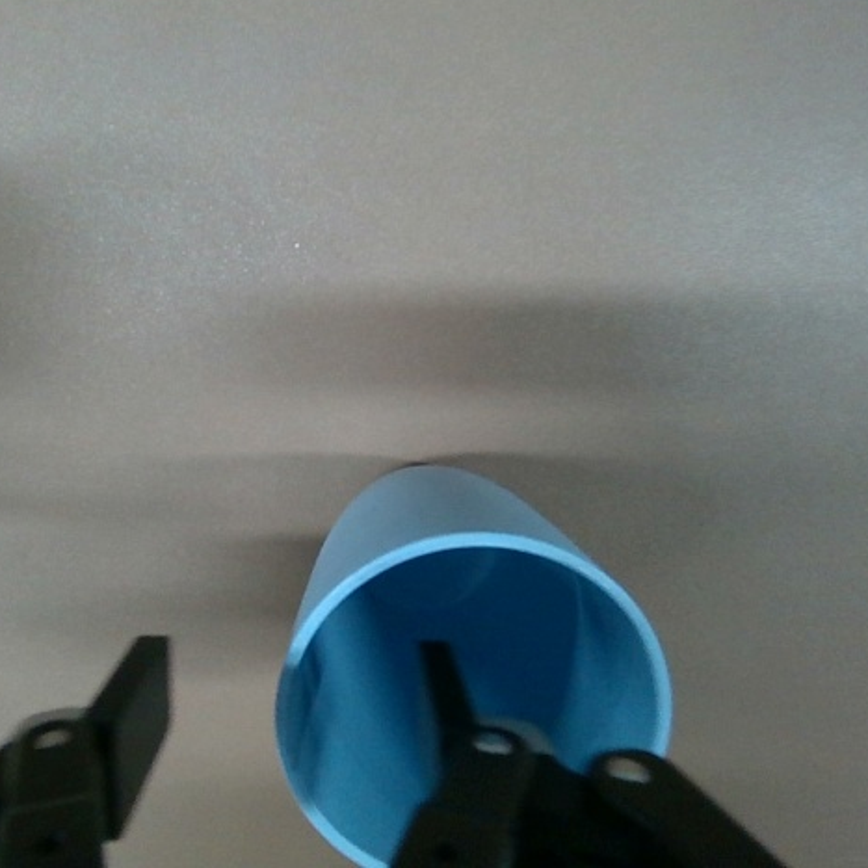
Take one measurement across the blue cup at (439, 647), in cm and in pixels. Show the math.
Real size ≈ 6.9 cm
Edge pixels: (276, 714), (610, 579)
Size in pixels = √((610 − 276)² + (714 − 579)²) = 360 px
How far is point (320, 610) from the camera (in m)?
0.14
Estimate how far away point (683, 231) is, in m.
0.22
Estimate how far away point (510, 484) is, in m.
0.24
